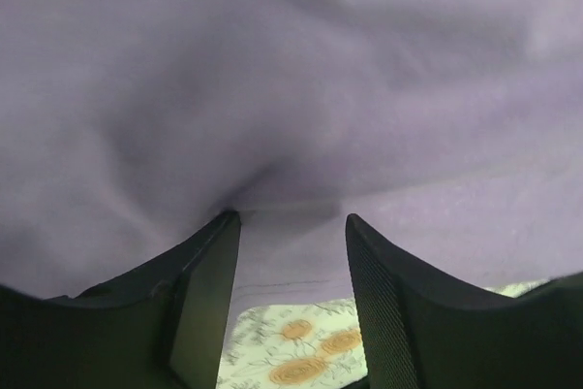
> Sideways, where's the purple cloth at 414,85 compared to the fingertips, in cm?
4.2 centimeters to the right, roughly.
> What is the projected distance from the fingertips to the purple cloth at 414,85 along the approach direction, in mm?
23 millimeters in the pointing direction.
